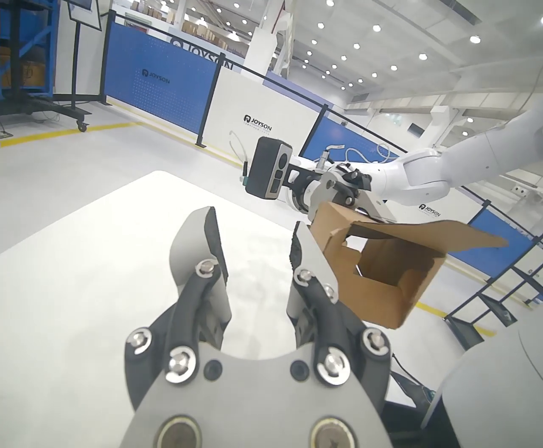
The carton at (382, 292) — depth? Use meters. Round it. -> 0.17 meters.
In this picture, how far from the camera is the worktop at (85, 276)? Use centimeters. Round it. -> 28 centimeters.
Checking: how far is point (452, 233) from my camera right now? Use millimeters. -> 97 millimeters.
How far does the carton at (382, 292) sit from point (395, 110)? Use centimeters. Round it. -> 682 centimeters.
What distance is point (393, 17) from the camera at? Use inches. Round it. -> 133 inches.
